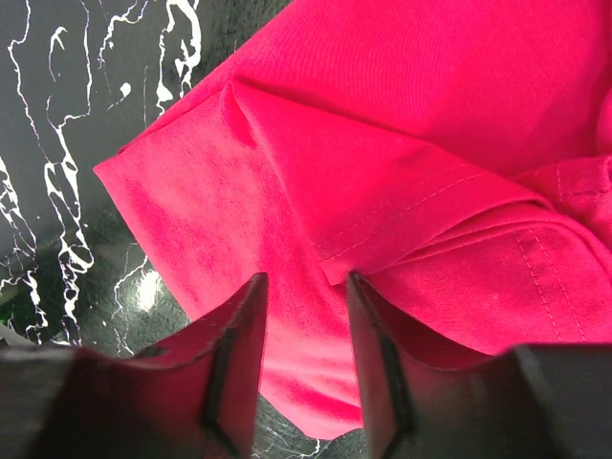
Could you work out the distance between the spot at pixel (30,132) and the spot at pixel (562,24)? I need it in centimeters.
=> 24.7 centimetres
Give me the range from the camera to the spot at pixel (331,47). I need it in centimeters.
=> 12.9 centimetres
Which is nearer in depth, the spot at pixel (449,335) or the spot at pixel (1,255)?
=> The spot at pixel (449,335)
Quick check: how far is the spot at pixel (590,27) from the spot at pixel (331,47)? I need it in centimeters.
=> 7.6 centimetres
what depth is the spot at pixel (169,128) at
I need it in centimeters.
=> 16.1 centimetres
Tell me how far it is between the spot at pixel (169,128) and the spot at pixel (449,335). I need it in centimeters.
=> 14.2 centimetres
